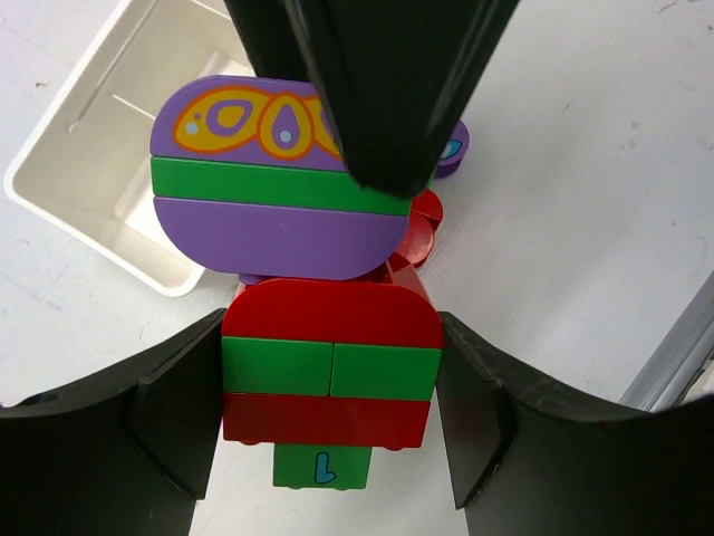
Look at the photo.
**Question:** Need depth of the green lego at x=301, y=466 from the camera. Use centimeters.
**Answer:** 14.1 centimeters

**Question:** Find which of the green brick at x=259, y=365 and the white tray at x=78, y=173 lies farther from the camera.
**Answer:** The white tray

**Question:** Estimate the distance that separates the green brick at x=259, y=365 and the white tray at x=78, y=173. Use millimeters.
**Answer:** 260 millimeters

